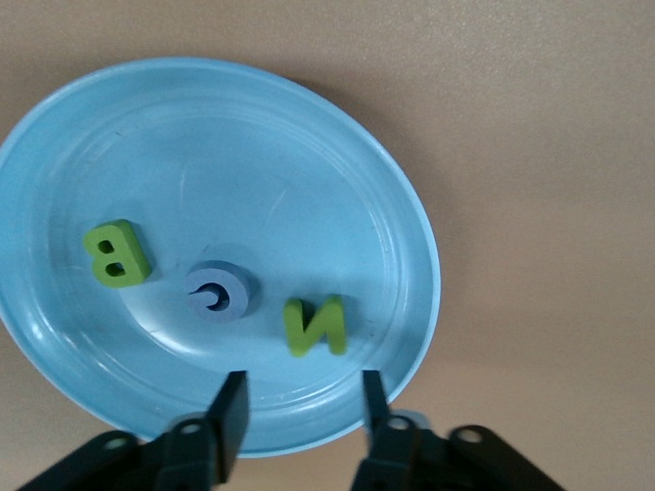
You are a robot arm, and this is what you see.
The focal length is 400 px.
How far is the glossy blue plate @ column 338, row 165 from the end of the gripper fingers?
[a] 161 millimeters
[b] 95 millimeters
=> b
